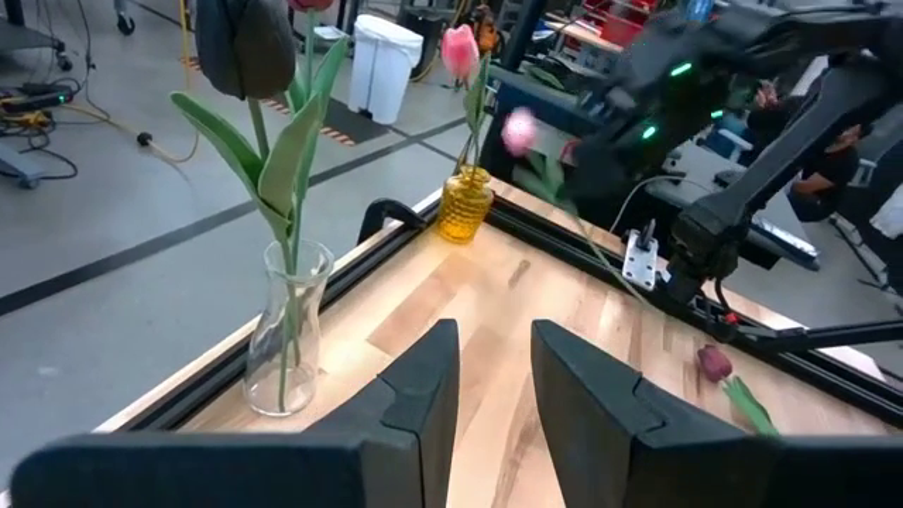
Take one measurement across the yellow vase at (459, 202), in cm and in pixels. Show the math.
Physical size ~ 7.0 cm
Opposite edges: (440, 199), (489, 209)
Size in the image = sqrt((489 - 440)**2 + (209 - 199)**2) = 50 px
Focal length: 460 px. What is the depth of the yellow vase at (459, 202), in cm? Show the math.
Depth = focal length * physical size / size in the image = 460 * 7.0 / 50 = 64.4 cm
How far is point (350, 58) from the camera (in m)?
4.24
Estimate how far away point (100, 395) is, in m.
1.18
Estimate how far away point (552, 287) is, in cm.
63.9
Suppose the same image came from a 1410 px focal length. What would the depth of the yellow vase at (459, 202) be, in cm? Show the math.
Depth = focal length * physical size / size in the image = 1410 * 7.0 / 50 = 197.4 cm
